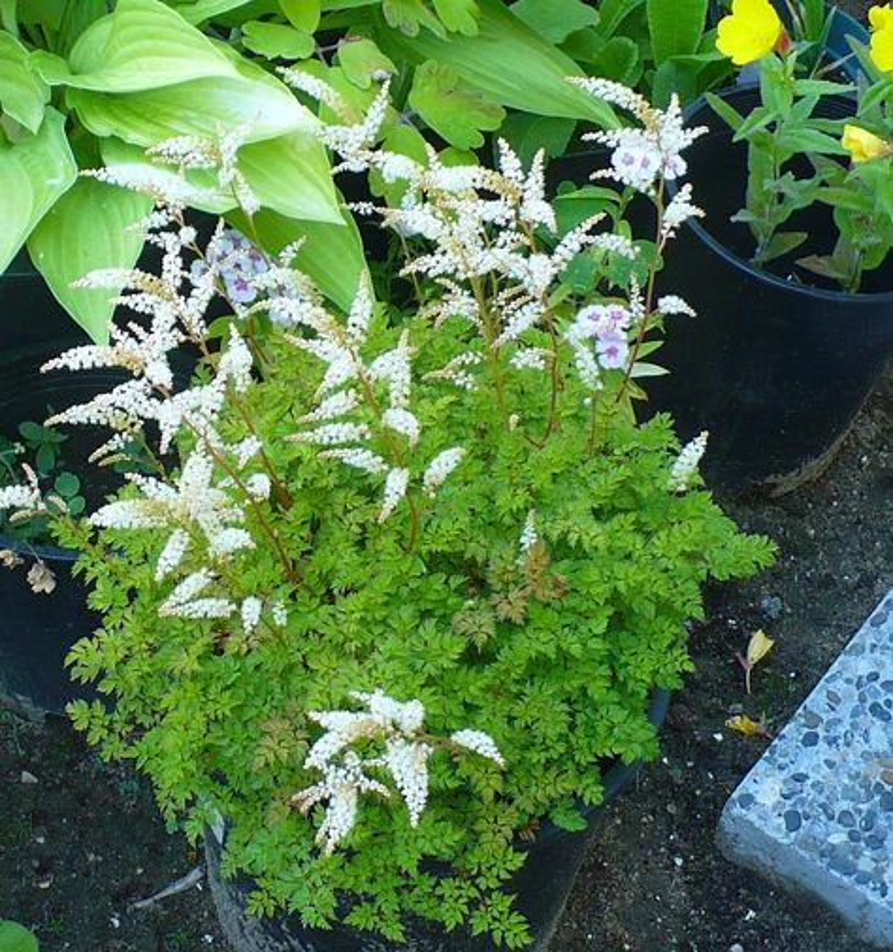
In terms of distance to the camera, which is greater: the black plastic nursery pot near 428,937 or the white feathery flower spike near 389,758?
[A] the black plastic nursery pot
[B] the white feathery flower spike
A
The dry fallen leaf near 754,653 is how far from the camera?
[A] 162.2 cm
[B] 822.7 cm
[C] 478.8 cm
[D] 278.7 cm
A
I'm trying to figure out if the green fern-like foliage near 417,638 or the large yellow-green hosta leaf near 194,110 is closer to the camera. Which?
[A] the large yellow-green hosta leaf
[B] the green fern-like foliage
B
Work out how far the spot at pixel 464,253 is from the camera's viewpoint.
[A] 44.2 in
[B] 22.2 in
A
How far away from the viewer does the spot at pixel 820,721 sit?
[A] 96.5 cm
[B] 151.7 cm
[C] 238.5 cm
B
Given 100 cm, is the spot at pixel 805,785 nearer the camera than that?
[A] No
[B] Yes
A
